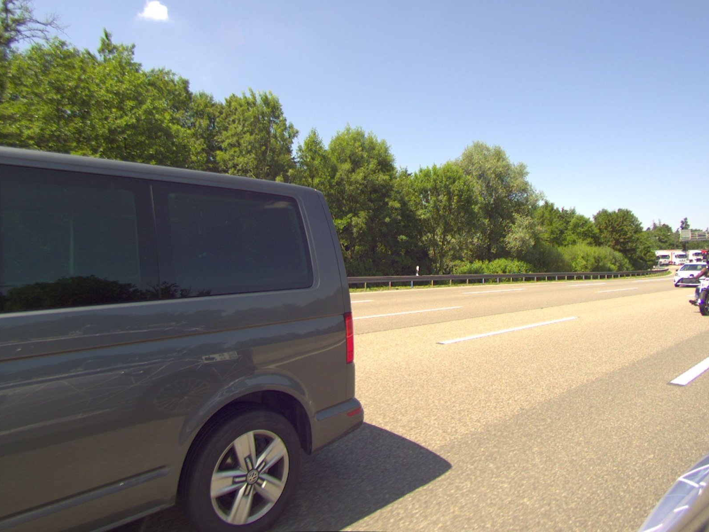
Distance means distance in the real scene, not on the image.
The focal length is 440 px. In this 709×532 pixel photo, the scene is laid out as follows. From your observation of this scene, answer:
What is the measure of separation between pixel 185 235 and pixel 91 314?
1.84 feet

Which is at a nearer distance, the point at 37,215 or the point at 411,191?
the point at 37,215

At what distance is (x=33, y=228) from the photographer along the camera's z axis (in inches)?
70.8

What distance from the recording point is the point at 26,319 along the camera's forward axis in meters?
1.70

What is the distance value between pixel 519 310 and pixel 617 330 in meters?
3.71

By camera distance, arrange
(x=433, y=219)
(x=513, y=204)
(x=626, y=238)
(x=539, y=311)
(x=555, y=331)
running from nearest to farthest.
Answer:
(x=555, y=331), (x=539, y=311), (x=433, y=219), (x=513, y=204), (x=626, y=238)

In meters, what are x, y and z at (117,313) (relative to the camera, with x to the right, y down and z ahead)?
(-1.03, 0.20, 1.88)

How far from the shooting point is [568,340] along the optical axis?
27.5 feet

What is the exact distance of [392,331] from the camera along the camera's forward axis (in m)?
9.26

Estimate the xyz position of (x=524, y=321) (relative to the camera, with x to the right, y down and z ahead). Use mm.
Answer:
(4165, 1313, 10968)

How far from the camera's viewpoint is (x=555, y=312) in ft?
42.6

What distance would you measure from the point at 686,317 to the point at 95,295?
14.2m

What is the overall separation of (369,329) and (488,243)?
48.6 meters

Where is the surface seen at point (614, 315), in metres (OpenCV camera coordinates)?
(7.07, 1.30, 12.25)

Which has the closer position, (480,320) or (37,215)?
(37,215)

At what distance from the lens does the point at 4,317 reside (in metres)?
1.62

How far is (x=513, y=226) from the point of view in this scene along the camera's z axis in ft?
159

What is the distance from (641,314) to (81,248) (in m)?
14.0

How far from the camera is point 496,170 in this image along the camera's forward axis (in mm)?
49700

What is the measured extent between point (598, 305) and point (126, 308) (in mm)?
16174

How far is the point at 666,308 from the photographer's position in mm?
14088

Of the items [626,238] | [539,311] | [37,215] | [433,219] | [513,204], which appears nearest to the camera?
[37,215]

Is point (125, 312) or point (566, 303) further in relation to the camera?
point (566, 303)
